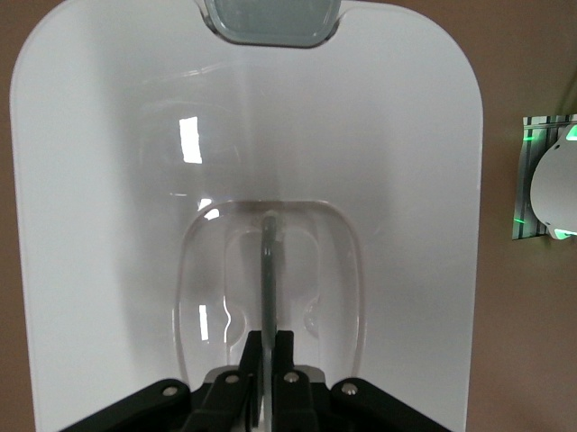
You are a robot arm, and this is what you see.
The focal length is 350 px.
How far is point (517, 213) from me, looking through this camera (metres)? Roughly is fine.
Approximately 0.56 m.
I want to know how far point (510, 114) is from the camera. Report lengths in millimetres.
Approximately 517 mm.
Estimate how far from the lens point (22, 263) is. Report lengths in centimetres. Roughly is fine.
Approximately 17 cm.
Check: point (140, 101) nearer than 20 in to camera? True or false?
True.
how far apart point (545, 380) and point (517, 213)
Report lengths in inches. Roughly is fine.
Approximately 14 in.
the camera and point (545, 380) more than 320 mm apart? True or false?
True.
